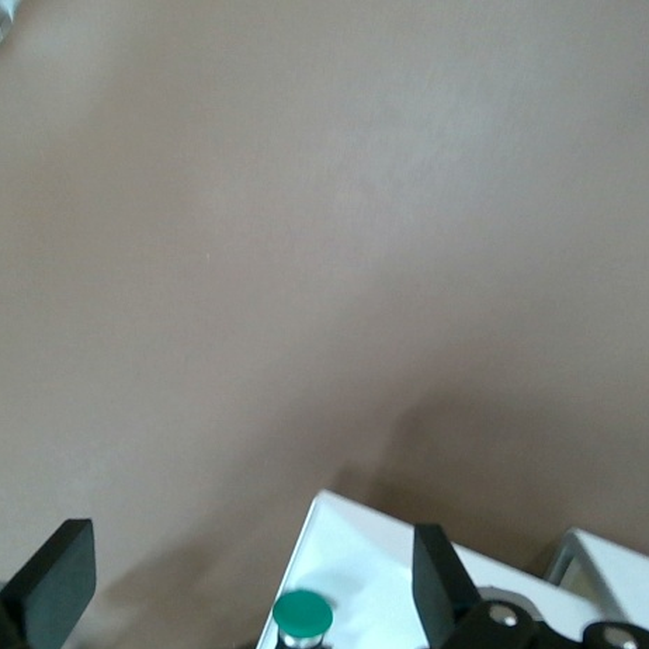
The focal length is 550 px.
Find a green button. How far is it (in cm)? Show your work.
Pixel: (301, 611)
Edges: (273, 614), (332, 614)
Apparent size = 332 − 273 = 59 px
True size ≈ 3.8 cm
Depth = focal length × true size / apparent size = 550 × 3.8 / 59 = 35.4 cm
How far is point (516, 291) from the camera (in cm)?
37.7
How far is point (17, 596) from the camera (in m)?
0.114
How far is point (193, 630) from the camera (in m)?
0.476
